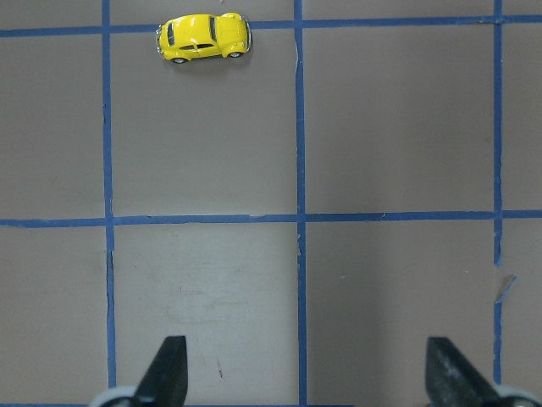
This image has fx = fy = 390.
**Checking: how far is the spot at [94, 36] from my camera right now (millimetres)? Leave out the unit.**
492

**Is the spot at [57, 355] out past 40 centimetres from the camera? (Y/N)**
Y

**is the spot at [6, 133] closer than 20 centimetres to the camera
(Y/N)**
N

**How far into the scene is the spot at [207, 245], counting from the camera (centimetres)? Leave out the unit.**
49.3

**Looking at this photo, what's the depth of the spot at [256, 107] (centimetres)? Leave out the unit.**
48.9

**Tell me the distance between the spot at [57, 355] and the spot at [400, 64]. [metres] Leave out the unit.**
0.566

